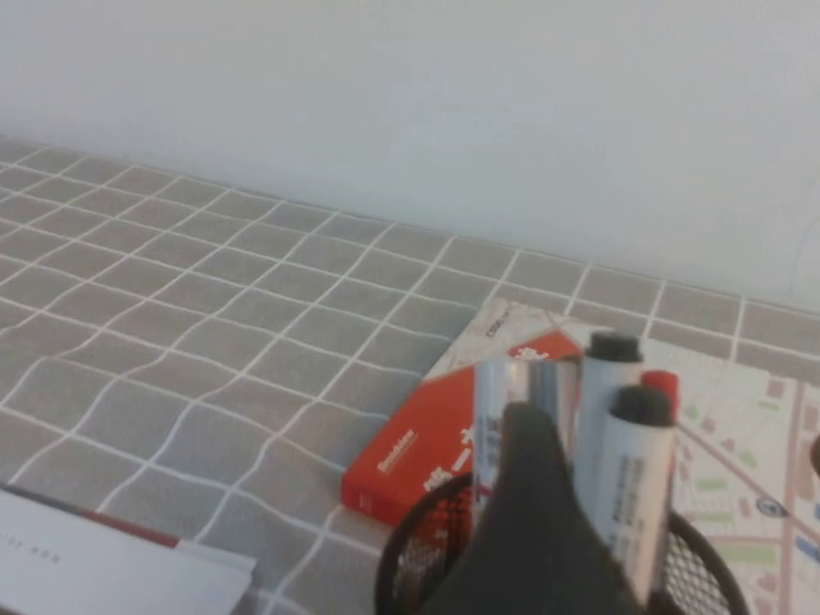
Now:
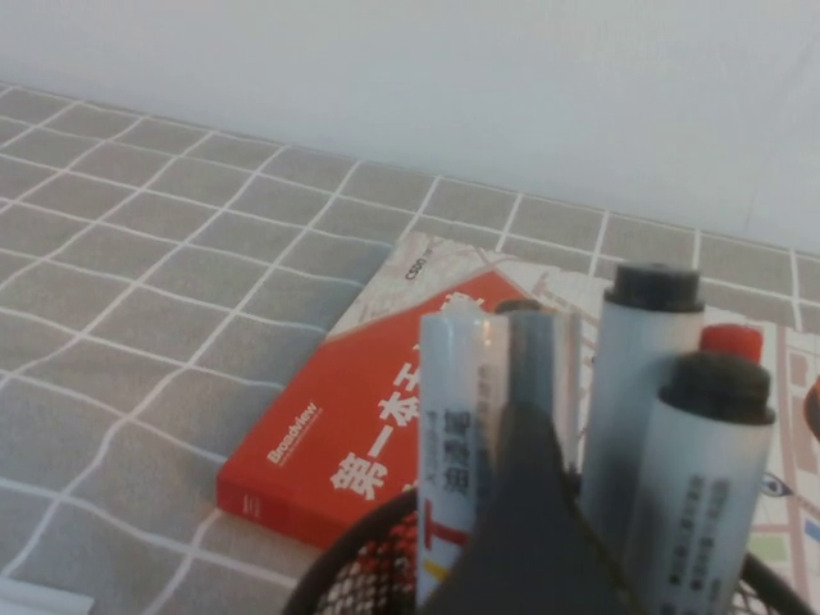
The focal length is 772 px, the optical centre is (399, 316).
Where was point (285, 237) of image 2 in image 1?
[392, 300]
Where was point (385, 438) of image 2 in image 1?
[464, 458]
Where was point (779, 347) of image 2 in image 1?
[797, 400]
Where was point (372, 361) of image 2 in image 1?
[457, 400]
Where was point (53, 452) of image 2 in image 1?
[225, 459]
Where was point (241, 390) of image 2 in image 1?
[357, 419]
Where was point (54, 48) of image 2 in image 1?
[214, 146]
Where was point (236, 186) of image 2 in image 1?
[354, 258]
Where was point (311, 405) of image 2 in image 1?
[410, 431]
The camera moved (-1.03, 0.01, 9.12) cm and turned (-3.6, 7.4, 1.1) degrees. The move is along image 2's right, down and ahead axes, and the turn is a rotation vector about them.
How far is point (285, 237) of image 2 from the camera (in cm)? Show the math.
In image 1: (392, 300)
Lens distortion: small
Corrected for the turn = (392, 300) rotated by (3.6, -7.4, -1.1) degrees = (291, 252)
Disparity in y = 252 - 237 = 15 px
Pixels from centre = 252 - 316 = -64 px
Depth = (focal length * move down - pixels from centre * move ahead) / disparity = (772 * 0.01 - (-64) * 9.12) / 15 = (7.72 - (-583.68)) / 15 = 591.4 / 15 = 39.4 cm
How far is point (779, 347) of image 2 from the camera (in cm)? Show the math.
In image 1: (797, 400)
Lens distortion: small
Corrected for the turn = (797, 400) rotated by (3.6, -7.4, -1.1) degrees = (678, 342)
Disparity in x = 678 - 779 = -101 px
Pixels from centre = 678 - 399 = 279 px
Depth = (focal length * move right - pixels from centre * move ahead) / disparity = (772 * (-1.03) - 279 * 9.12) / (-101) = (-795.16 - 2544.48) / (-101) = -3339.64 / (-101) = 33.1 cm
